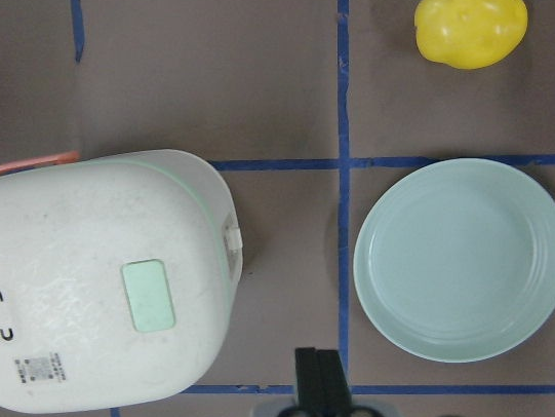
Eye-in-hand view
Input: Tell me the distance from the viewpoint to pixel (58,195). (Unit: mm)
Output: 284 millimeters
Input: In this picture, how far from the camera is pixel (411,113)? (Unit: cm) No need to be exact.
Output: 44 centimeters
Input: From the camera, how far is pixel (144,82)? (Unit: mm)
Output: 449 millimeters
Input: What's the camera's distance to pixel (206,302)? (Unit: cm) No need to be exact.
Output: 30 centimeters
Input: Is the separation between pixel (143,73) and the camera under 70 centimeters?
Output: yes
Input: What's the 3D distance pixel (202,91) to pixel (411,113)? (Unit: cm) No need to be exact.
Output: 20 centimeters
